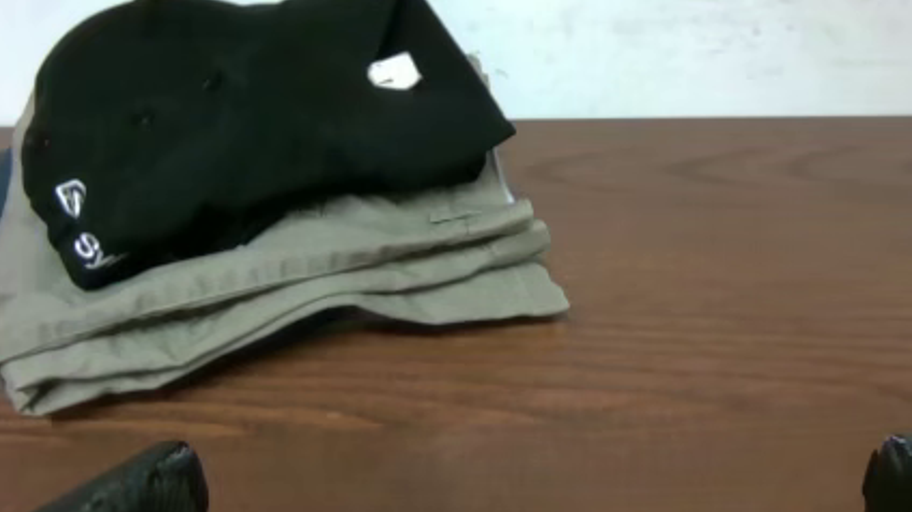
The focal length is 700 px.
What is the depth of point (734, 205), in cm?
49.5
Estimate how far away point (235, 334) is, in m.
0.313
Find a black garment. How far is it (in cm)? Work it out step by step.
Location: (216, 119)
Edge pixels: (25, 166), (455, 43)
Span in the image = sqrt((455 - 25)^2 + (166 - 43)^2) = 447 px
Physical span ≈ 22.7 cm
Distance from the camera = focal length * physical span / span in the image = 700 * 22.7 / 447 = 35.5 cm
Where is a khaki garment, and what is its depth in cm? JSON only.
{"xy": [420, 259], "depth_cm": 35.6}
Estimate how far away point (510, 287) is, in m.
0.374
